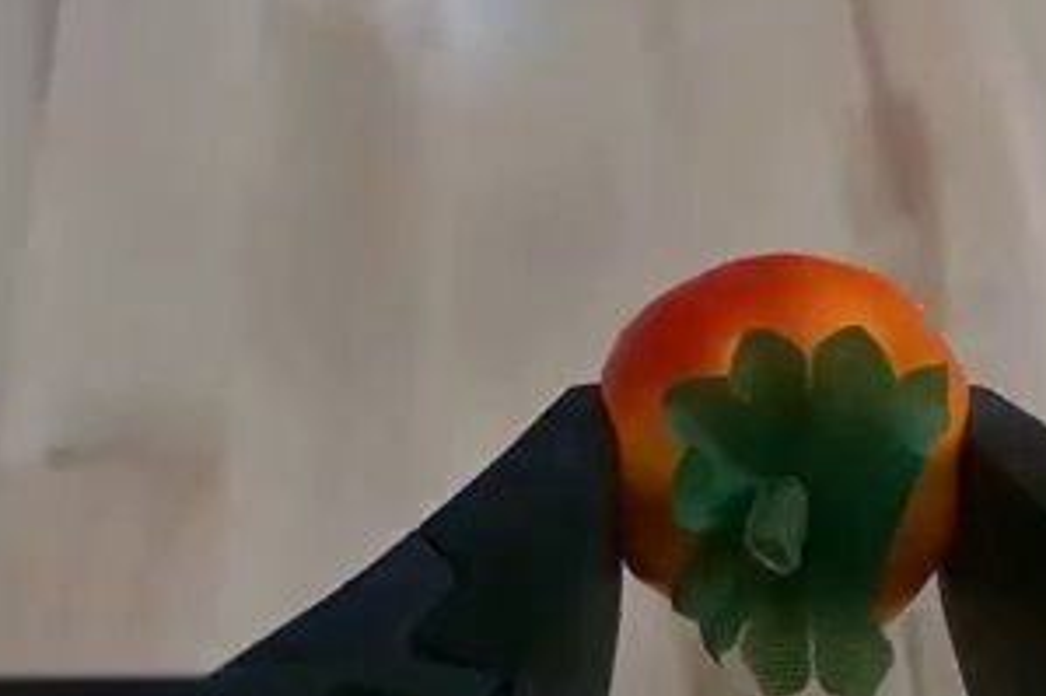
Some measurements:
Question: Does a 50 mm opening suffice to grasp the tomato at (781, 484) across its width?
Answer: yep

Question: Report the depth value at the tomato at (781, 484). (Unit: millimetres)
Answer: 90 mm

